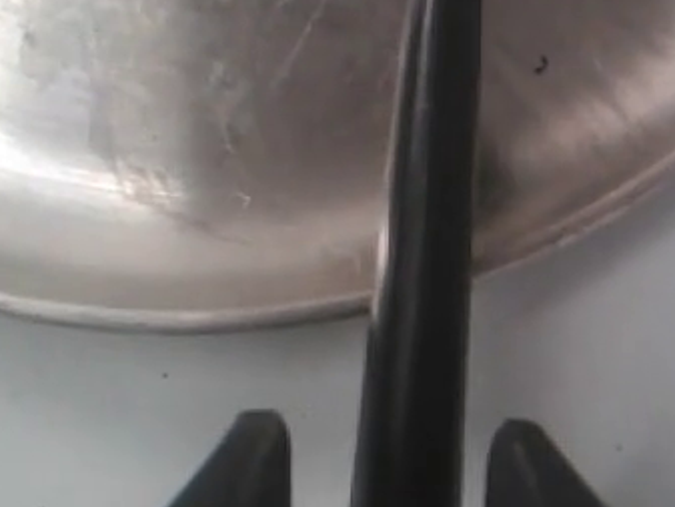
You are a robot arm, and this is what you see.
[request] Where along the depth axis is the spot at (517, 403), counting from the camera (cm)? Answer in JSON.
[reply] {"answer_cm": 16.3}
[request] If I drew a straight line from the spot at (55, 171) to the spot at (143, 385), how long would it be (cm)? Answer in JSON.
[reply] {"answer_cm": 3.9}
[request] How far apart are the spot at (517, 403) and the spot at (647, 497) in real space, point to point (cm)? Answer in JSON.
[reply] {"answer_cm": 2.6}
